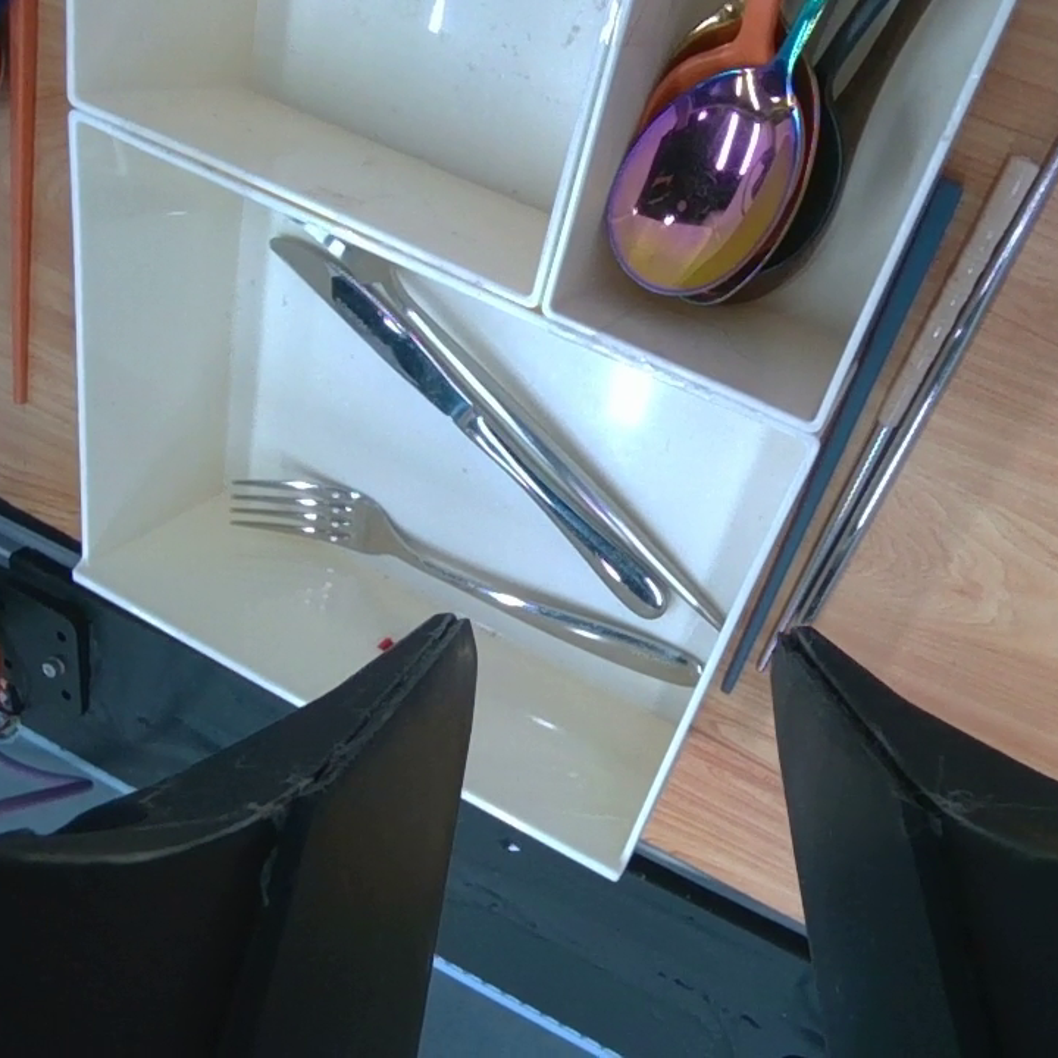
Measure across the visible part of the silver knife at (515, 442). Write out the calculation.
Physical span ~ 17.5 cm
Edge pixels: (317, 243), (669, 598)
Apparent span = sqrt((669 - 317)**2 + (598 - 243)**2) = 500 px
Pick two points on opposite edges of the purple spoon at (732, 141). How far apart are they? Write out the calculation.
Physical span ~ 3.4 cm
Edge pixels: (683, 96), (793, 197)
Apparent span = sqrt((793 - 683)**2 + (197 - 96)**2) = 149 px
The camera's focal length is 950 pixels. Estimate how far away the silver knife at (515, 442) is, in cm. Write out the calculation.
Depth = focal length * physical span / apparent span = 950 * 17.5 / 500 = 33.2 cm
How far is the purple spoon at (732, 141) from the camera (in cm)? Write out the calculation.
Depth = focal length * physical span / apparent span = 950 * 3.4 / 149 = 21.7 cm
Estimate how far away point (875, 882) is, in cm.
8.5
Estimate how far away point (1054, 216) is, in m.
0.248
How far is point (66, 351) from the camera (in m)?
0.406
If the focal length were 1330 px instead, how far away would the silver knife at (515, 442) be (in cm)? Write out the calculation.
Depth = focal length * physical span / apparent span = 1330 * 17.5 / 500 = 46.5 cm
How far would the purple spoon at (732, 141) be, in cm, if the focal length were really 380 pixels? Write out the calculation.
Depth = focal length * physical span / apparent span = 380 * 3.4 / 149 = 8.7 cm
